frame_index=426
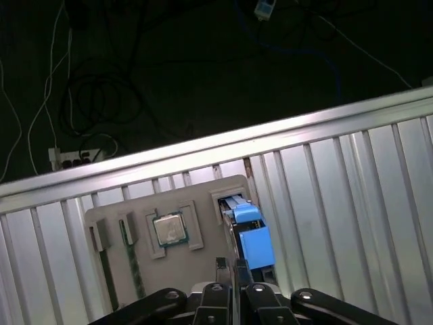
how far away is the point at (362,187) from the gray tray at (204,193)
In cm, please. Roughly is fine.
The 3D distance between the gray tray at (204,193) and the point at (362,187) comes to 21 cm.

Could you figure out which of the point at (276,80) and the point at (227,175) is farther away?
Between the point at (227,175) and the point at (276,80), the one that lies farther from the camera is the point at (276,80).

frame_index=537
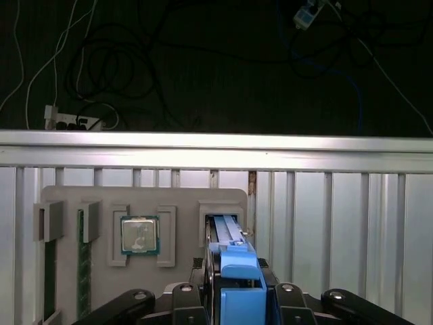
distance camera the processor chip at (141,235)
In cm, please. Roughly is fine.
The range from the camera to the processor chip at (141,235) is 25 cm.

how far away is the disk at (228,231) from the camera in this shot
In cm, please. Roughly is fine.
The estimated depth of the disk at (228,231) from the camera is 18 cm.

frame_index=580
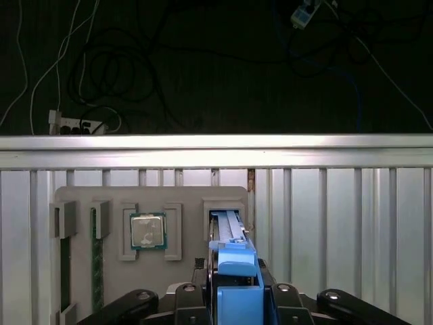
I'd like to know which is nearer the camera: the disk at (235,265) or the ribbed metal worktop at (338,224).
Of the disk at (235,265) and the ribbed metal worktop at (338,224), the shallower in depth is the disk.

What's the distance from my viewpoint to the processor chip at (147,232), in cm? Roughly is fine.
The z-distance from the camera to the processor chip at (147,232) is 27 cm.

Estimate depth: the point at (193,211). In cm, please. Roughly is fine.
The photo places the point at (193,211) at a depth of 29 cm.

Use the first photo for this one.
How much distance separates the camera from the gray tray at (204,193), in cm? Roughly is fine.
The distance from the camera to the gray tray at (204,193) comes out to 33 cm.

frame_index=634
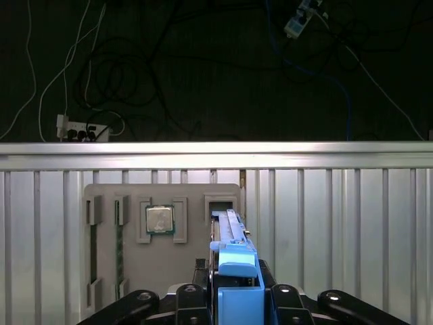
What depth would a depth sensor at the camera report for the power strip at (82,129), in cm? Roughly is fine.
In camera coordinates, the power strip at (82,129) has a depth of 116 cm.

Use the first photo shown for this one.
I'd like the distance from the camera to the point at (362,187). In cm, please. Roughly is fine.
The photo places the point at (362,187) at a depth of 35 cm.

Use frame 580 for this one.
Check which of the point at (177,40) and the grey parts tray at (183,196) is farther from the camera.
For the point at (177,40) versus the grey parts tray at (183,196), the deeper object is the point at (177,40).

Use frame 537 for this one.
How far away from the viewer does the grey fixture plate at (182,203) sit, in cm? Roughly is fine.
From where the picture was taken, the grey fixture plate at (182,203) is about 27 cm away.

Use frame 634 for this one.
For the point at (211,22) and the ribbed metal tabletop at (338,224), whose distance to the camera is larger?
When the point at (211,22) and the ribbed metal tabletop at (338,224) are compared by camera distance, the farther is the point at (211,22).

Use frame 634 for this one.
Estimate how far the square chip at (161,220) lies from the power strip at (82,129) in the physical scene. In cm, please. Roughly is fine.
Between the power strip at (82,129) and the square chip at (161,220), the distance is 100 cm.

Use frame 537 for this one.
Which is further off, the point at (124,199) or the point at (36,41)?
When the point at (124,199) and the point at (36,41) are compared by camera distance, the farther is the point at (36,41).

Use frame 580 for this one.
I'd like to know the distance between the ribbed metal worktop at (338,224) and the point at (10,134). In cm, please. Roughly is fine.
The vector from the ribbed metal worktop at (338,224) to the point at (10,134) has a length of 131 cm.

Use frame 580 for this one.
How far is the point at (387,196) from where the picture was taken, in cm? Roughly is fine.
Measured from the camera, the point at (387,196) is 30 cm away.

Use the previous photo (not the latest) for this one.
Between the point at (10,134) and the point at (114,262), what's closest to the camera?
Measured from the camera, the closer of the point at (10,134) and the point at (114,262) is the point at (114,262).

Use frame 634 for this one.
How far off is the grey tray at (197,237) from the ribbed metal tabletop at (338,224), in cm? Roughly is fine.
The segment joining the ribbed metal tabletop at (338,224) and the grey tray at (197,237) has a length of 20 cm.

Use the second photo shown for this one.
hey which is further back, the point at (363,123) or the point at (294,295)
Given the point at (363,123) and the point at (294,295), the farther one from the lens is the point at (363,123).

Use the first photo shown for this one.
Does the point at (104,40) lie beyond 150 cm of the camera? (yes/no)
no

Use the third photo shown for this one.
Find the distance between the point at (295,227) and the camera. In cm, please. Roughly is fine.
The distance from the camera to the point at (295,227) is 30 cm.

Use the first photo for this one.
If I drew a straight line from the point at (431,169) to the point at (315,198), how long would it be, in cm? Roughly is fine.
Straight-line distance, the point at (431,169) to the point at (315,198): 16 cm.

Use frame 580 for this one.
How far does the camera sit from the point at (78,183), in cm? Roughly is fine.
The point at (78,183) lies at roughly 29 cm from the camera.

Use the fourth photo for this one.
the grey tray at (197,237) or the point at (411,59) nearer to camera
The grey tray at (197,237) and the point at (411,59) differ in depth, and the closer of them is the grey tray at (197,237).

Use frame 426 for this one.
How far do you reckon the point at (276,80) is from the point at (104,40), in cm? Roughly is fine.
The real-world distance between the point at (276,80) and the point at (104,40) is approximately 78 cm.

